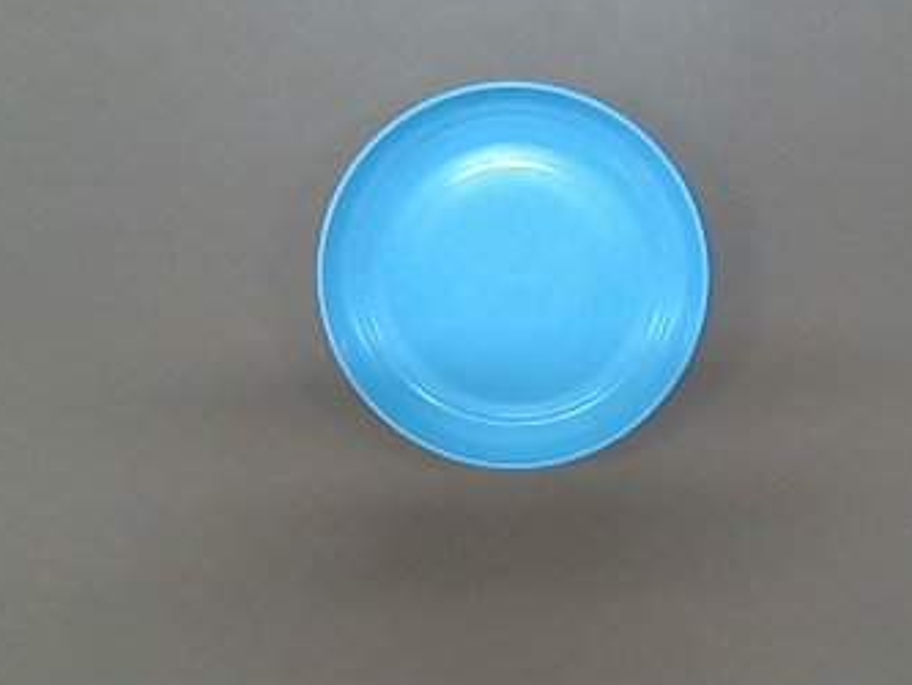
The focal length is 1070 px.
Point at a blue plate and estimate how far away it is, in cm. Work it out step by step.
Position in the image: (513, 275)
Endpoints: (316, 275), (710, 275)
Size in the image = 710 - 316 = 394 px
Physical size ≈ 19.9 cm
Distance from the camera = focal length * physical size / size in the image = 1070 * 19.9 / 394 = 54.0 cm
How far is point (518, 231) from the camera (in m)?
0.55
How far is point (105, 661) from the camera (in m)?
0.60
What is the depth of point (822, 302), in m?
0.56
